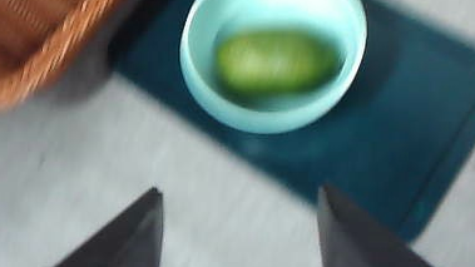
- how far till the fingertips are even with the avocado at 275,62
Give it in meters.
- Approx. 0.239 metres
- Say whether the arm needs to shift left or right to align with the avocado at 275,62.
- Right
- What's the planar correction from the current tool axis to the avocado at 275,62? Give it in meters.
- Right: 0.024 metres, down: 0.056 metres
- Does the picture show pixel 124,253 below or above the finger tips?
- Below
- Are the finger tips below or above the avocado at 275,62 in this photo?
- Below
